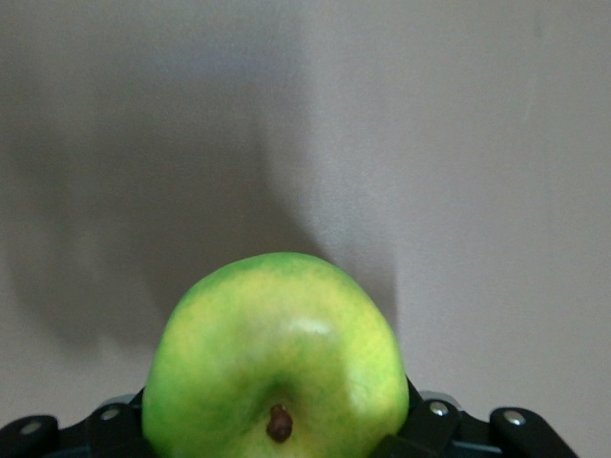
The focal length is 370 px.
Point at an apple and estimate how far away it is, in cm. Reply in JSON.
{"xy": [279, 363], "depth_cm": 9.4}
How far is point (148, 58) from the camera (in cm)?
14.1
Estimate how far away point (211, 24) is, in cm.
14.3
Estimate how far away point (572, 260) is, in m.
0.176
